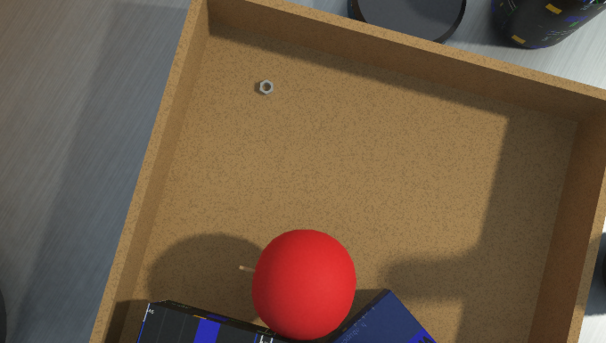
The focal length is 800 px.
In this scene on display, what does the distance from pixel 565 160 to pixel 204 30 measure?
0.934ft

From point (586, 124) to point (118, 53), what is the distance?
35.0 centimetres

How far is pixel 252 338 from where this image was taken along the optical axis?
1.586 feet

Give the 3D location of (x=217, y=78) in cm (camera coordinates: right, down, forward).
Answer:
(-6.3, -6.9, 59.2)

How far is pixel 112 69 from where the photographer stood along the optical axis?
1.942 ft

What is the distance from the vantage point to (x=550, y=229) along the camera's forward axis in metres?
0.591

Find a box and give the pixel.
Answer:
(391, 337)

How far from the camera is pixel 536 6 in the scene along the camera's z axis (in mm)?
532

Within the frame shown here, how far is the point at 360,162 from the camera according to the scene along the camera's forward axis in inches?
23.22

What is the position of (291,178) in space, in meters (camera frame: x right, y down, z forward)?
(-0.008, 0.005, 0.586)

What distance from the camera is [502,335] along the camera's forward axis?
581 millimetres

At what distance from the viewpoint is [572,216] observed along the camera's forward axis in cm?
55.9

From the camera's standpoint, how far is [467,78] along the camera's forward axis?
56.6 centimetres

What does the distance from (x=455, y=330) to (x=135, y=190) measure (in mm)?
252

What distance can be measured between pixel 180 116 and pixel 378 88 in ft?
0.488
